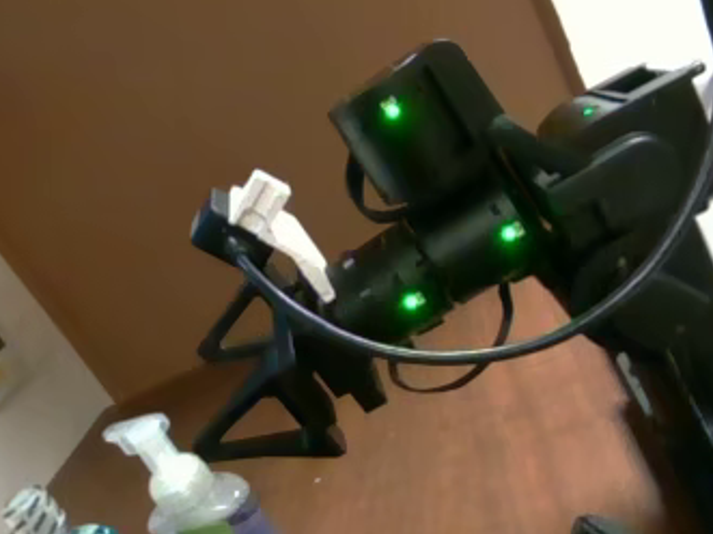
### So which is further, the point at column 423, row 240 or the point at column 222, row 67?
the point at column 222, row 67

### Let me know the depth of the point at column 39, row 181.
0.962 m

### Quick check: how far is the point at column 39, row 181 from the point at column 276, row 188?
0.735 m

